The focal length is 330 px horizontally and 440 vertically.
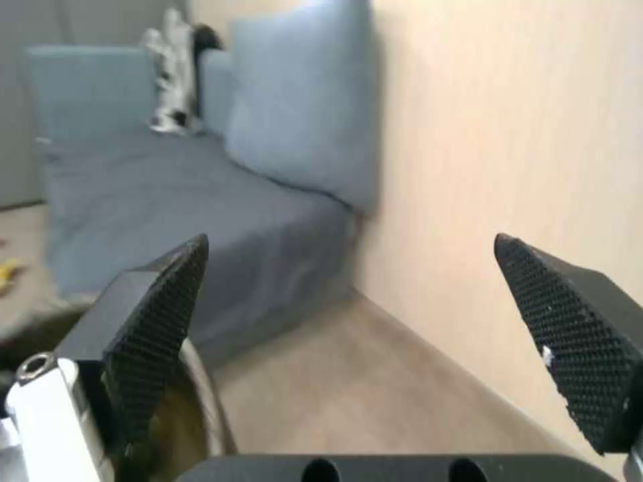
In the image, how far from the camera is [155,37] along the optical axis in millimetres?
1715

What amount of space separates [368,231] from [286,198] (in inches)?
11.20

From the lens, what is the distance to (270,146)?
103.0 cm

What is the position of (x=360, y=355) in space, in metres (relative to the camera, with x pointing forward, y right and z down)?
(0.937, 0.111, 0.249)

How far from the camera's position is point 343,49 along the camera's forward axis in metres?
0.820

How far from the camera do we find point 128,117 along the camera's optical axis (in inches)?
65.24

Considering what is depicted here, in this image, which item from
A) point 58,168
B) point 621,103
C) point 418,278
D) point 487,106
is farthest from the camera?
point 58,168

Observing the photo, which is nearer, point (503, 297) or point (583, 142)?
point (583, 142)

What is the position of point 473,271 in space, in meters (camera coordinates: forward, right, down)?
(0.812, 0.379, 0.058)

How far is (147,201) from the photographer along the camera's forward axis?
924 mm

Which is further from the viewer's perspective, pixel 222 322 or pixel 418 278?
pixel 418 278

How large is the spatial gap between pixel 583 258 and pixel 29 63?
211.8cm

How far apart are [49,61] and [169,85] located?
49.8 cm

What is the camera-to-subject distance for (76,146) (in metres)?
1.333

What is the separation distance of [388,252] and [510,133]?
1.457ft

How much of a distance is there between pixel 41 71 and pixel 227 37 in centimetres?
85.5

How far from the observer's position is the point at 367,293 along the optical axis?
113.5cm

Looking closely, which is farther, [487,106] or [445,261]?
[445,261]

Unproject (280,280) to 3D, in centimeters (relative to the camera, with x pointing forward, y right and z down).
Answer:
(85.7, -10.9, 7.9)

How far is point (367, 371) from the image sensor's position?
89.2 centimetres

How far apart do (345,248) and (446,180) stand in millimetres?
342

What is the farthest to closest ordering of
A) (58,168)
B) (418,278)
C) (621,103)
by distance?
(58,168)
(418,278)
(621,103)

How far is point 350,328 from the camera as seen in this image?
40.46 inches
